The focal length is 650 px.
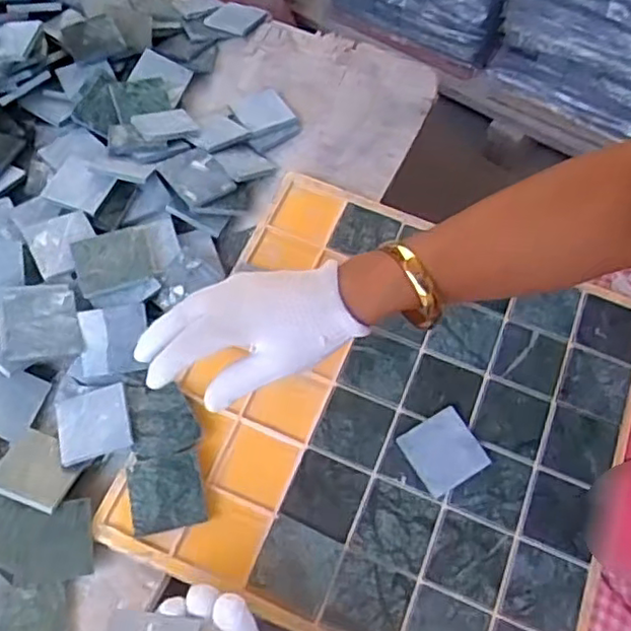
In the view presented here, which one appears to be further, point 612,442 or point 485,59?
point 485,59

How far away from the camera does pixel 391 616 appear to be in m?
0.417

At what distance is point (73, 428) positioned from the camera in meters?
0.454

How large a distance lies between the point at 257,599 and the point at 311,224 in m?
0.291

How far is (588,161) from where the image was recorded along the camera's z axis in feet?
1.365

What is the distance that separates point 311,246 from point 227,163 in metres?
0.108

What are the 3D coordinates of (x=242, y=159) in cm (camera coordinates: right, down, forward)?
(-6.5, -13.9, 58.2)

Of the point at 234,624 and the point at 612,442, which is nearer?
the point at 234,624

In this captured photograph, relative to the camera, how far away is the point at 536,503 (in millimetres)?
451

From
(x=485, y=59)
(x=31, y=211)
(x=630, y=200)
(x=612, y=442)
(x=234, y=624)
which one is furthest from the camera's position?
(x=485, y=59)

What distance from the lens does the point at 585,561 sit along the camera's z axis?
43.4 cm

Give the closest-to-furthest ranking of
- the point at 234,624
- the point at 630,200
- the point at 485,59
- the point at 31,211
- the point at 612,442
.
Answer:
the point at 234,624, the point at 630,200, the point at 612,442, the point at 31,211, the point at 485,59

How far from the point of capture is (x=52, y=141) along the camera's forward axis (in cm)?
57.9

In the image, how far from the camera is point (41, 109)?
599 millimetres

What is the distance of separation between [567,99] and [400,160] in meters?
0.623

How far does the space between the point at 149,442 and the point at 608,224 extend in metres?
0.337

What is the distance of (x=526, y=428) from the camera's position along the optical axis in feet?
1.557

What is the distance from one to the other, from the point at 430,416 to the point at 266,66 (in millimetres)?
412

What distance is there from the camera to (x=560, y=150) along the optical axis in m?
1.164

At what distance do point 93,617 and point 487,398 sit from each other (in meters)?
0.310

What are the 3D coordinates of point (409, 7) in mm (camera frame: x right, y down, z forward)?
(177, -582, 1230)

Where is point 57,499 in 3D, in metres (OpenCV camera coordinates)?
(-0.175, 0.124, 0.440)

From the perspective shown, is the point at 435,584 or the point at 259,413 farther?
the point at 259,413
